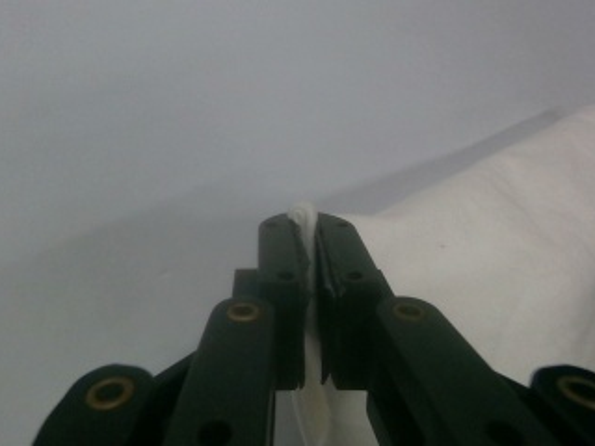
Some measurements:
How much more distant from the viewpoint is point column 343, row 38 than point column 499, row 305? Roughly is fine. 47 millimeters.
the depth at point column 380, row 149? Roughly is fine. 204 millimeters.
What's the range from the camera to point column 356, row 209? Roughly is fine. 183 millimeters.
Who's farther from the camera here, point column 573, row 71 or point column 179, row 91? Point column 573, row 71.
Depth estimate for point column 92, row 279, please. Roughly is fine. 131 millimeters.
